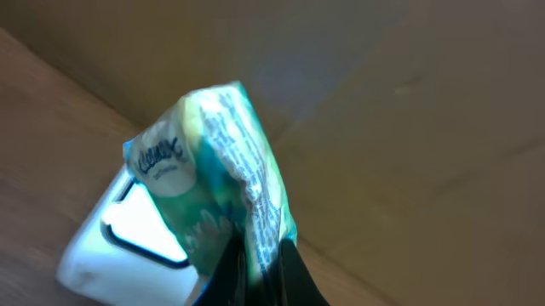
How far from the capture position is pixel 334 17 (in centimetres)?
19.5

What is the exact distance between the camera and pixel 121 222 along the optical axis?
0.624ft

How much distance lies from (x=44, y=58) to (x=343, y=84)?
0.323 m

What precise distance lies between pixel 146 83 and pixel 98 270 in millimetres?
189

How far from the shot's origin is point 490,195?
0.767ft

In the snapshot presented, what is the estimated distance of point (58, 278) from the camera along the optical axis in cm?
20.5

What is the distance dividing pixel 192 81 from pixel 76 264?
0.585 feet

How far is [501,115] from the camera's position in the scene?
195 millimetres

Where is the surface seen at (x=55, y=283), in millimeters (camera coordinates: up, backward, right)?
(-100, -207, -162)

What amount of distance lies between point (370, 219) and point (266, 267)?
247 millimetres

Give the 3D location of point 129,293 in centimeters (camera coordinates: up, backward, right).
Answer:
(-10.4, -20.1, -10.3)

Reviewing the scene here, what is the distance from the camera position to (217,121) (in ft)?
0.257

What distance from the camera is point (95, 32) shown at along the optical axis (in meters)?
0.279

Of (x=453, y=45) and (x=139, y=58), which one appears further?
(x=139, y=58)

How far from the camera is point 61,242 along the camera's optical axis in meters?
0.222

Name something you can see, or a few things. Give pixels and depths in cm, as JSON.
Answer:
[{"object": "soft teal-and-white Kleenex tissue packet", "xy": [214, 182], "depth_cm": 8.2}, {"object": "white box-shaped scanner", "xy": [115, 247], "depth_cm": 18.5}]

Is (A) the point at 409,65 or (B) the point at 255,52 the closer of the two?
(A) the point at 409,65
